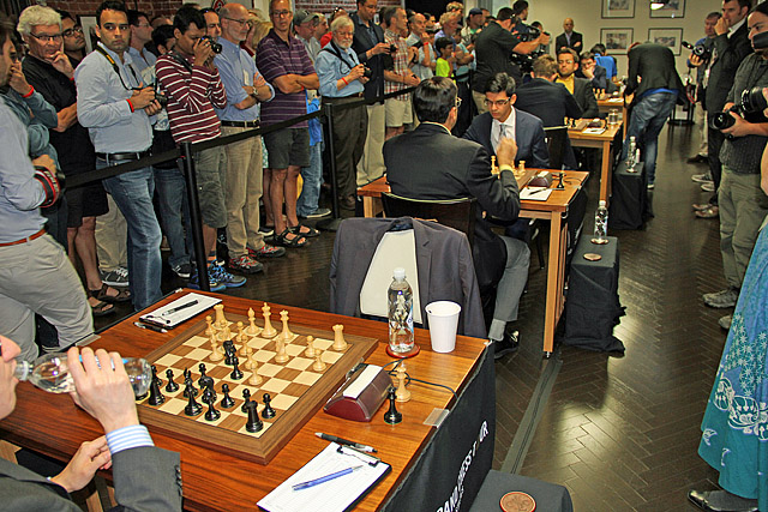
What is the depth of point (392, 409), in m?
1.777
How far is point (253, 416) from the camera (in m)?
1.708
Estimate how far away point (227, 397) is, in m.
1.843
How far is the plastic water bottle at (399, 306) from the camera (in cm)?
216.8
